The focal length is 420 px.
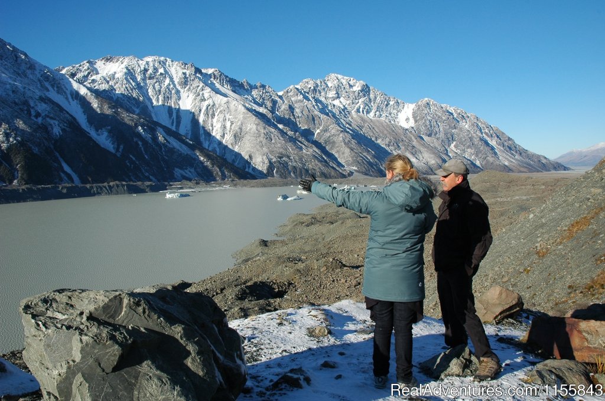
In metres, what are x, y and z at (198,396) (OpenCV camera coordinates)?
(-0.68, 1.30, 2.79)

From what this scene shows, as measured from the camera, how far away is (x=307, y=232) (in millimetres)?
25562

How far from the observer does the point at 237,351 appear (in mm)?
3533

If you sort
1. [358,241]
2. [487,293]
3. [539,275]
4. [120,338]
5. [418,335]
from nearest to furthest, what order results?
1. [120,338]
2. [418,335]
3. [487,293]
4. [539,275]
5. [358,241]

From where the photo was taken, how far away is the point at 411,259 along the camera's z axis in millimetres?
3342

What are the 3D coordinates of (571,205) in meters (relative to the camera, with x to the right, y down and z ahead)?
(5.71, 0.11, 8.98)

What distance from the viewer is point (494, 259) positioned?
369 inches

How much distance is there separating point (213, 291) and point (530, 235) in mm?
8305

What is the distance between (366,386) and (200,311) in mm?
1536

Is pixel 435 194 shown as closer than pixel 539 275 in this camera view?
Yes

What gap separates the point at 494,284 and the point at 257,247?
15.3 metres

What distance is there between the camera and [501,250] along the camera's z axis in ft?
31.6

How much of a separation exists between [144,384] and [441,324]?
4183mm

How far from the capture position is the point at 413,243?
132 inches

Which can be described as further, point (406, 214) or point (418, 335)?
point (418, 335)

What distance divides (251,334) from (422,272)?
2584 mm

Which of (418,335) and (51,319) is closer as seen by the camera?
(51,319)

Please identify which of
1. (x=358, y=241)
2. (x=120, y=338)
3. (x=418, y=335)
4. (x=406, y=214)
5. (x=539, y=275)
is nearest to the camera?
(x=120, y=338)

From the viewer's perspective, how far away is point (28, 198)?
64438 millimetres

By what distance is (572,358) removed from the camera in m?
3.98

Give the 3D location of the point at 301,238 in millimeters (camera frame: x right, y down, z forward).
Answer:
(-81, 2081, 23078)

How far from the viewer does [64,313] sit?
2893 mm

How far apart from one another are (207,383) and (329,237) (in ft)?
61.9
